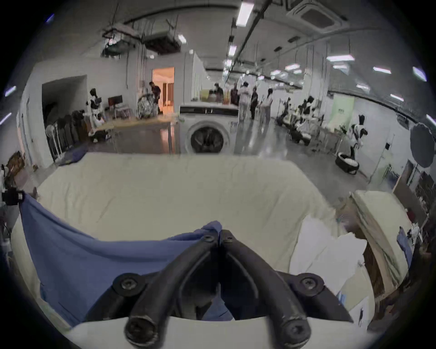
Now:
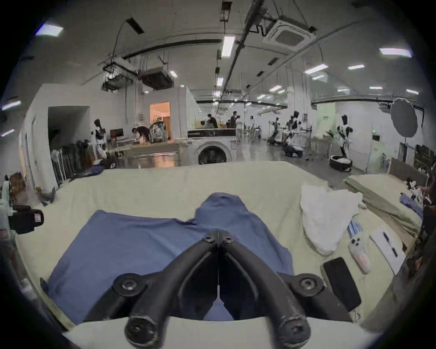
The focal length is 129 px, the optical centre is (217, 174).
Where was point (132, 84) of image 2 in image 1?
[134, 49]
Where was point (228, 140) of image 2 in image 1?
[227, 120]
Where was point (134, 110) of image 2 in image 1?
[135, 76]
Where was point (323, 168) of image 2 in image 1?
[328, 162]
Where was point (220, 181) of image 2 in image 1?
[199, 194]
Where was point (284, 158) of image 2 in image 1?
[290, 145]
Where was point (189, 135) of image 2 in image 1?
[181, 112]
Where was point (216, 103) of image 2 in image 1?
[227, 73]
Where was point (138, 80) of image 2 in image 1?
[141, 45]
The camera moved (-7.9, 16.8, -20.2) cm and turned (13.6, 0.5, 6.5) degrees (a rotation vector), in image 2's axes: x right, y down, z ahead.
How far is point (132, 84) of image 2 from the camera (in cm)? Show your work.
In image 1: (134, 49)
Lens distortion: too large to triangulate
Depth ~ 422.6 cm
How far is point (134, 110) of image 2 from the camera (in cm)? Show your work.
In image 1: (135, 76)
Lens distortion: too large to triangulate
Depth ~ 471.3 cm
